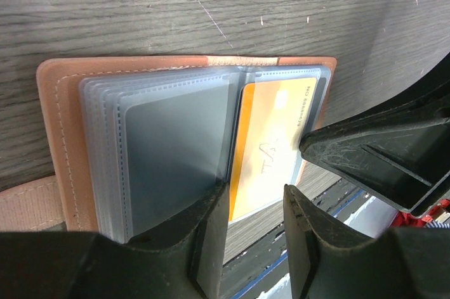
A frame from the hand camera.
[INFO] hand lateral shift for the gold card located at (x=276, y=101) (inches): right: 0.5
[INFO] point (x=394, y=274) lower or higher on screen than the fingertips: lower
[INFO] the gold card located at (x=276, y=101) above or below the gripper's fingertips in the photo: above
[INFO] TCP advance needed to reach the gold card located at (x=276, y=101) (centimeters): 3.2
